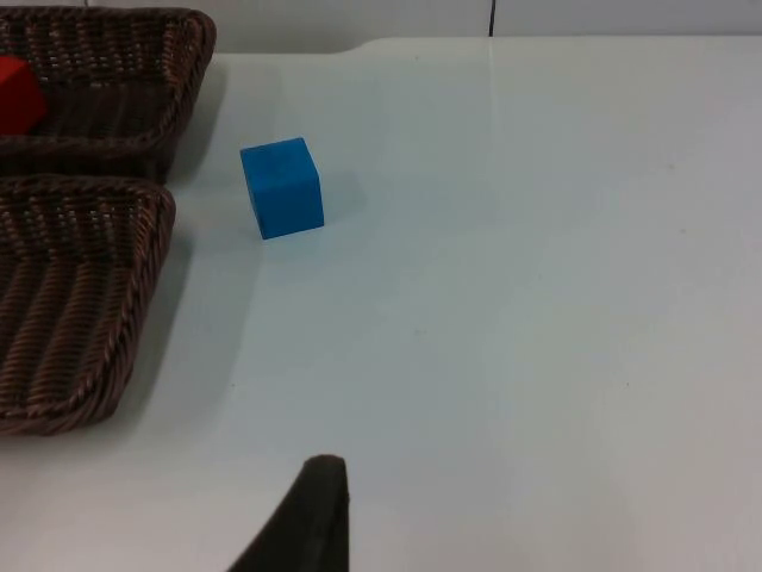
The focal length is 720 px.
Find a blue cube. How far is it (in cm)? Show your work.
Position in the image: (279, 169)
Endpoints: (274, 143), (294, 231)
Size in pixels = sqrt((294 - 274)^2 + (231 - 143)^2) = 90 px
True size ≈ 6.6 cm
Depth = focal length * true size / size in pixels = 720 * 6.6 / 90 = 52.8 cm
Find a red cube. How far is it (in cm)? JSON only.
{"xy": [22, 101], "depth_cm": 59.1}
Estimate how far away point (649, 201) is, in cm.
56.3
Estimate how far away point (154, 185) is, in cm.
48.8
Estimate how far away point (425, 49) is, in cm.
71.0
